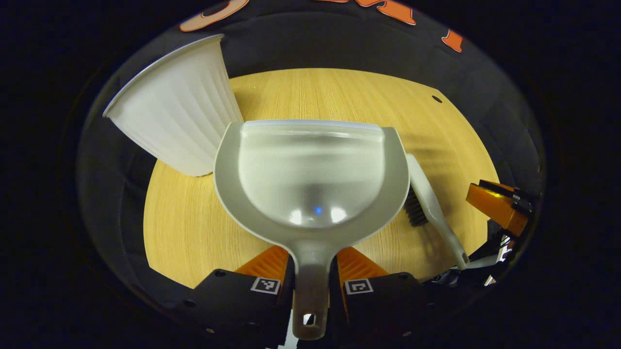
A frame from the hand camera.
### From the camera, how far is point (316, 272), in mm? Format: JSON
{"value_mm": 88}

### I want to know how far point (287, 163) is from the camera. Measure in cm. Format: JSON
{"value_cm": 15.5}

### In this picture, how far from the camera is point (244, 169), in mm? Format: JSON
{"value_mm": 151}

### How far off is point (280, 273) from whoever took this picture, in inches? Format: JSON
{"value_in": 3.1}

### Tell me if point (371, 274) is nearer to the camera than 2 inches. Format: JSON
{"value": false}

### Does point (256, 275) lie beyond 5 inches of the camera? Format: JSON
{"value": false}

